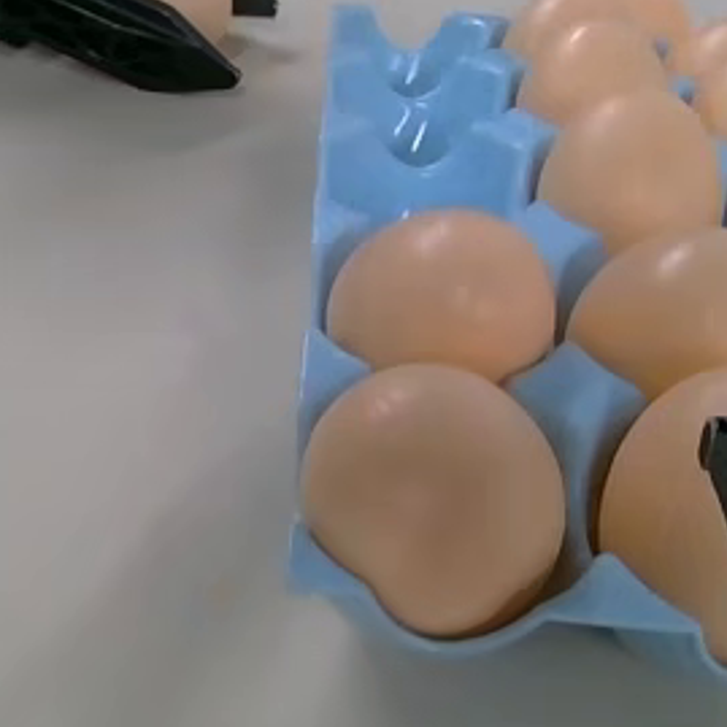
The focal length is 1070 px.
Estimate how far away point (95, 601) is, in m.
0.181
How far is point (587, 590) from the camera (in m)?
0.158
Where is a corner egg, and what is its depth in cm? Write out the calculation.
Location: (428, 474)
Edge pixels: (341, 396), (538, 593)
Size in pixels = √((538 - 341)² + (593 - 396)²) = 279 px
Physical size ≈ 4.2 cm
Depth = focal length · physical size / size in pixels = 1070 · 4.2 / 279 = 16.1 cm
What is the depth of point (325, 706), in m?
0.169
